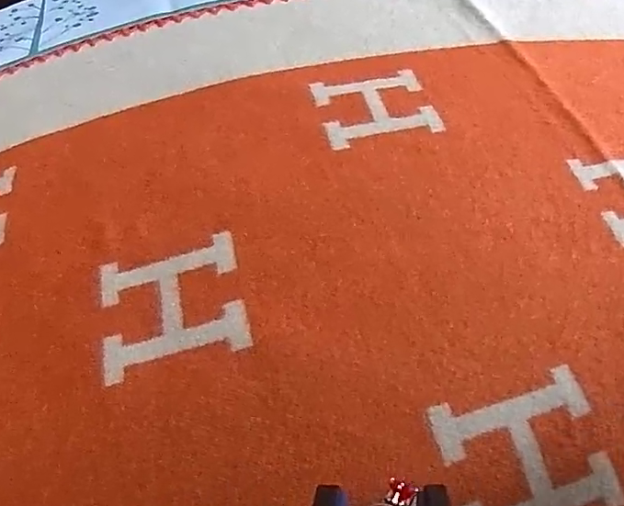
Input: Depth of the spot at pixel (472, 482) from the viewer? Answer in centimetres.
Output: The depth of the spot at pixel (472, 482) is 13.1 centimetres.
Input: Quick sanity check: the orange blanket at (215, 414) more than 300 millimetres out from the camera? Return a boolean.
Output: false
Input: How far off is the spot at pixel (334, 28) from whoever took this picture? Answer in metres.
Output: The spot at pixel (334, 28) appears at a camera distance of 0.267 metres.
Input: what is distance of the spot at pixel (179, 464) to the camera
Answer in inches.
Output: In camera coordinates, the spot at pixel (179, 464) has a depth of 5.5 inches.
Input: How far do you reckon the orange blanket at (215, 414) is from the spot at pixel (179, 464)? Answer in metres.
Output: The estimated distance from the spot at pixel (179, 464) to the orange blanket at (215, 414) is 0.017 metres.
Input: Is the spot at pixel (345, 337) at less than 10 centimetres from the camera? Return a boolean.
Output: false
